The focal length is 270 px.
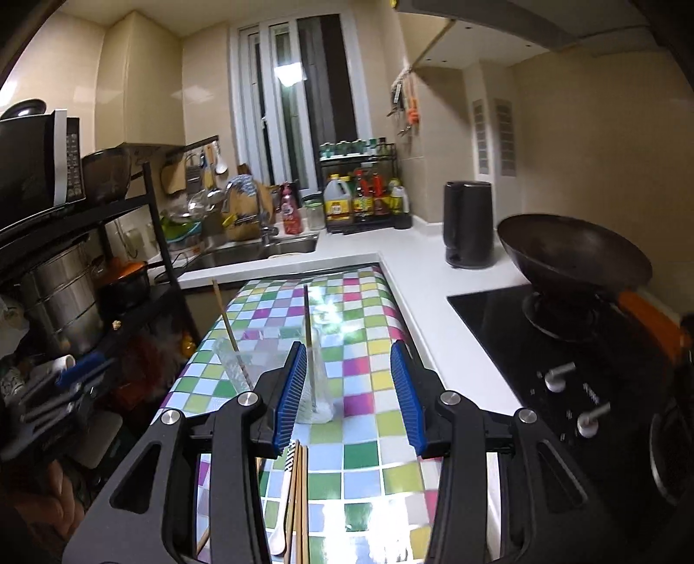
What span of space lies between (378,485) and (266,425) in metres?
0.297

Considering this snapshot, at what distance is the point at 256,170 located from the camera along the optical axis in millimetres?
1442

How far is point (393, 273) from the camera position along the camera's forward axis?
2.438ft

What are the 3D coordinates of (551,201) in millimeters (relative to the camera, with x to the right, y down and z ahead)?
(695, -283, 675)

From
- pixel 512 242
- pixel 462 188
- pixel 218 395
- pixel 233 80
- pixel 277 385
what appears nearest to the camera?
pixel 277 385

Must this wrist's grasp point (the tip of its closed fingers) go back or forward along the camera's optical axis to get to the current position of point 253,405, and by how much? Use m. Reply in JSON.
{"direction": "back", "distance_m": 0.057}

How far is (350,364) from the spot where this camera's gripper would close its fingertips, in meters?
0.386

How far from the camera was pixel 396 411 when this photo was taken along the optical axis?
0.374 metres

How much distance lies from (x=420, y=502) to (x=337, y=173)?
137.3 centimetres

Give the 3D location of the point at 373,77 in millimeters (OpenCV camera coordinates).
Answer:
(152, -1163, 1161)

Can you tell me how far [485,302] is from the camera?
20.84 inches

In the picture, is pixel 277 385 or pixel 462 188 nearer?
pixel 277 385

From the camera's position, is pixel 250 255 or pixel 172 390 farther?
pixel 250 255

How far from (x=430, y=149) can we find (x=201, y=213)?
1133 mm

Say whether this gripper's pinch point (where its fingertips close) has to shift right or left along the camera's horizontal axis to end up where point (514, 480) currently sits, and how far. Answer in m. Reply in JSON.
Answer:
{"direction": "right", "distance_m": 0.045}

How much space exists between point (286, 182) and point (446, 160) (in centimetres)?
84.2

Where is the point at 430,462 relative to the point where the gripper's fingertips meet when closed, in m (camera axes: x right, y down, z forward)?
(0.110, 0.199, 0.153)

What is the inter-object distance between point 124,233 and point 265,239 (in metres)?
0.768

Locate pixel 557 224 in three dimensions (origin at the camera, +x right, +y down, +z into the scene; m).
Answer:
(0.520, -0.149, 0.494)

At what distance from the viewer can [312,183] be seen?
1463 mm

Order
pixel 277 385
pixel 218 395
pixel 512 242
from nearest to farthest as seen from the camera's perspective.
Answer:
pixel 277 385
pixel 218 395
pixel 512 242

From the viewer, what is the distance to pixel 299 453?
0.322 metres

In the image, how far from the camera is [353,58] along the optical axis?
3.717 feet

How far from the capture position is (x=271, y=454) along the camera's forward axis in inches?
2.52

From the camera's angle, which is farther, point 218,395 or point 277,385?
point 218,395

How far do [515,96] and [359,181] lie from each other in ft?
2.762

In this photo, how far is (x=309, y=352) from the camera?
1.069 feet
